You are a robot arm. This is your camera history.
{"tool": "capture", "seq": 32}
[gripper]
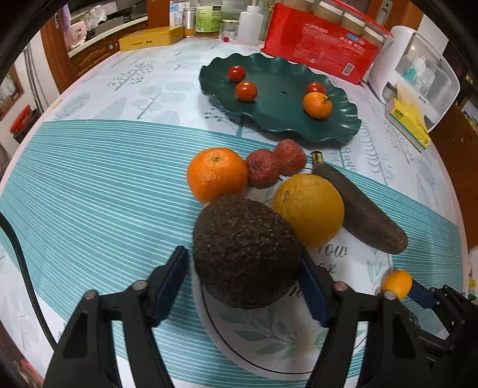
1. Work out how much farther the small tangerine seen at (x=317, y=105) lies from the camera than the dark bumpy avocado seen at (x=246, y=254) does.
~11.5 cm.
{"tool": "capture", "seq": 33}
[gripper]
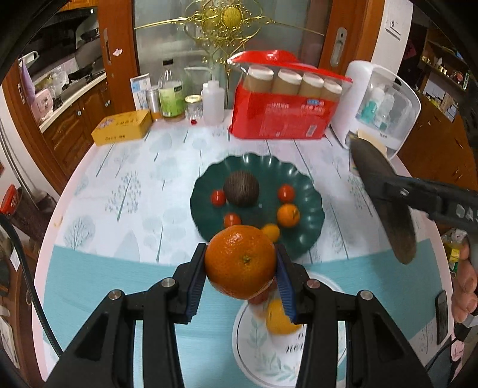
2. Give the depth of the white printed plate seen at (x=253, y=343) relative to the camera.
~20.4 cm.
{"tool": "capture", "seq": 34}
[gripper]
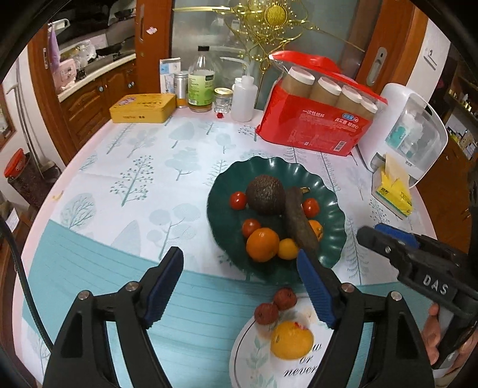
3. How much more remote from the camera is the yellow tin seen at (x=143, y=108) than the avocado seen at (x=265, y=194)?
~12.9 cm.
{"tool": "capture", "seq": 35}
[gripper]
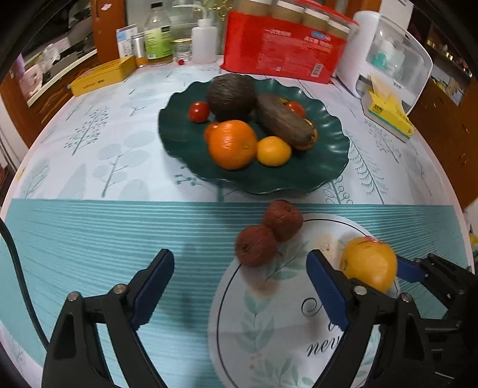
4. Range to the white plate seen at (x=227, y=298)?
~12.5 cm.
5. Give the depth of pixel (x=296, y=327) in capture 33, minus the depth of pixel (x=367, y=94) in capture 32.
-15.6 cm.
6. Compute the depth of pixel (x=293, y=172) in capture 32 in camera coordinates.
~16.1 cm.
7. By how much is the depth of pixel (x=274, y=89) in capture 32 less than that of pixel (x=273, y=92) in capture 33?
11.4 cm.
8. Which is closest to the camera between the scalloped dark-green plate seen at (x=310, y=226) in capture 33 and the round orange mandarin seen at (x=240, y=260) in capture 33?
The round orange mandarin.
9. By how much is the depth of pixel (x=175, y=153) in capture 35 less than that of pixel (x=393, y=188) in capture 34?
18.0 cm.
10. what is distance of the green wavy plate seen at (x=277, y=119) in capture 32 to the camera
~20.1 cm.
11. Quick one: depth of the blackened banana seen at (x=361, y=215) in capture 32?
~12.9 cm.
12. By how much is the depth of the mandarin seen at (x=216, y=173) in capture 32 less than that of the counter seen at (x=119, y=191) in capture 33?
21.7 cm.
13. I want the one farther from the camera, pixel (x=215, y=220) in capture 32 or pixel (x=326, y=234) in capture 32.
Pixel (x=326, y=234) in capture 32.
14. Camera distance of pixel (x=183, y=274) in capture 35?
~13.1 cm.
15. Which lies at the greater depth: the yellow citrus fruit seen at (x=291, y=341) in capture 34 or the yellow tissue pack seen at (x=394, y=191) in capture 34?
The yellow tissue pack.
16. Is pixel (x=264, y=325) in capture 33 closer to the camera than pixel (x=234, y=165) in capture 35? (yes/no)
No.
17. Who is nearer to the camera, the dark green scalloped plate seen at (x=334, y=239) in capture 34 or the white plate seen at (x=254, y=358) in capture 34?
The white plate.
